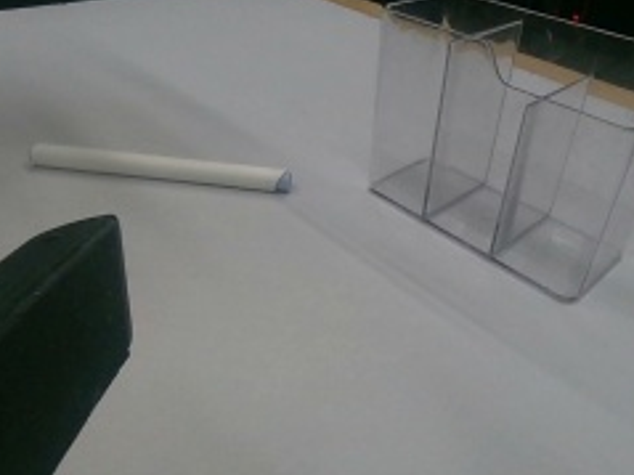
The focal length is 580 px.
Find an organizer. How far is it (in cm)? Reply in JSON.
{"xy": [526, 99], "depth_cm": 22.6}
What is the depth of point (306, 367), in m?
0.214
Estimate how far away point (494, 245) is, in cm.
26.6
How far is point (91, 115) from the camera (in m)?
0.379
